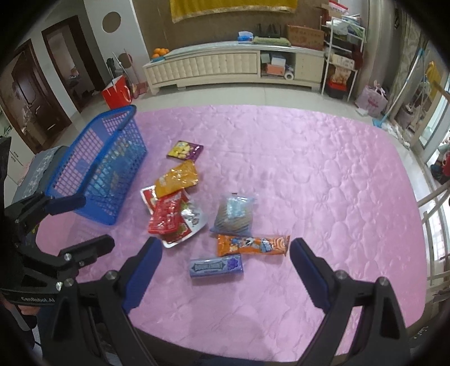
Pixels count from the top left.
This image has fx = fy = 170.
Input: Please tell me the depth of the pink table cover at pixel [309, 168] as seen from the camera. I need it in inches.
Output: Roughly 12 in.
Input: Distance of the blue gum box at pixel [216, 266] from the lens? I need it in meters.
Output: I'd say 0.22 m.
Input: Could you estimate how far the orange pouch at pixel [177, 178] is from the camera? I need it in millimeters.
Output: Roughly 322 mm.
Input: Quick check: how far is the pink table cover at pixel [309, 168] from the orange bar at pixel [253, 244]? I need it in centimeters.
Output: Estimated: 19 cm.
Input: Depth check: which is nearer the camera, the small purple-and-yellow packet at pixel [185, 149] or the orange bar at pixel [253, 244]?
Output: The orange bar, by the look of it.
